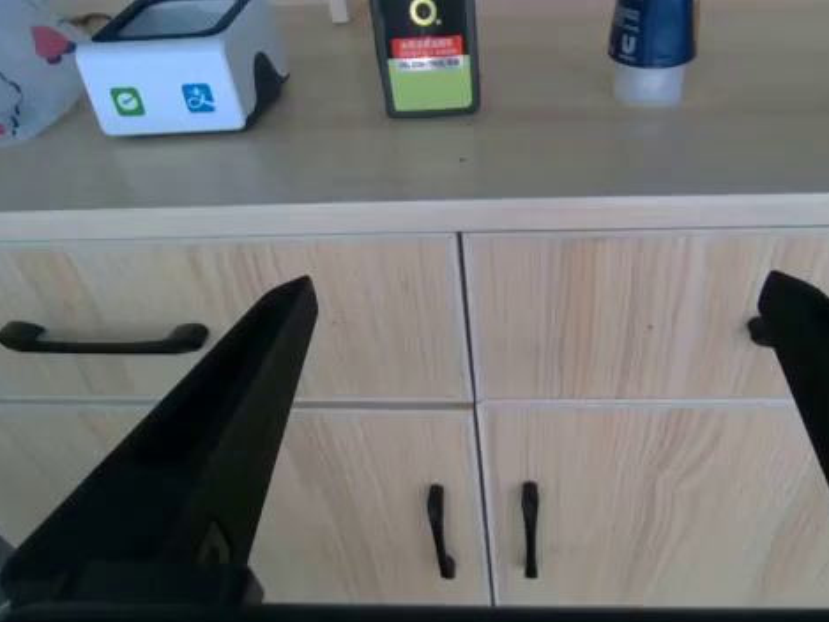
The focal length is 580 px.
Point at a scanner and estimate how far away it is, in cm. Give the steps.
Location: (175, 78)
Edges: (79, 71), (285, 60)
Size in pixels = sqrt((285 - 79)^2 + (71 - 60)^2) = 206 px
Actual size ≈ 13.1 cm
Depth = focal length * actual size / size in pixels = 580 * 13.1 / 206 = 36.9 cm
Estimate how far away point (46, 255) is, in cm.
31.6
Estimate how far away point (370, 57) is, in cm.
50.1
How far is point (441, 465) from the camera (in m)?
0.445
